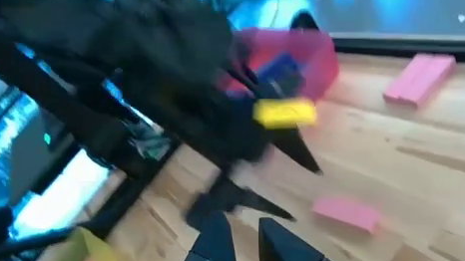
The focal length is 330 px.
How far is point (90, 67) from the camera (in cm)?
25.4
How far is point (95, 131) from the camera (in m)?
0.56
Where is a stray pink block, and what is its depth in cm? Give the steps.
Pixel: (424, 85)
Edges: (409, 102), (450, 56)
Size in pixels = sqrt((450 - 409)^2 + (102 - 56)^2) = 62 px
Real size: about 7.7 cm
Distance from the camera = focal length * real size / size in pixels = 330 * 7.7 / 62 = 41.0 cm
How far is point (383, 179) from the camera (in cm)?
37.9
